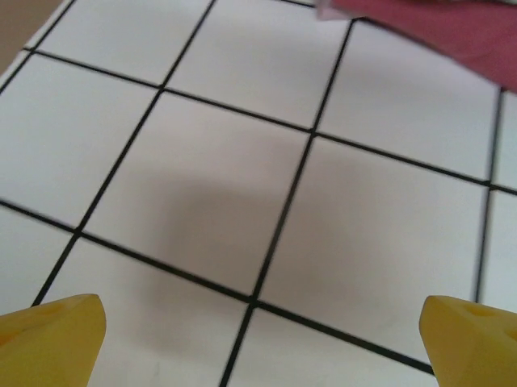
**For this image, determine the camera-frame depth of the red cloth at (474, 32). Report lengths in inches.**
~7.3 inches

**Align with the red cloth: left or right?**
right

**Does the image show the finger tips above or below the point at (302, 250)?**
below

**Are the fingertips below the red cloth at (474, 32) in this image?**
yes

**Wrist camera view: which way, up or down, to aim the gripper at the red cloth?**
up

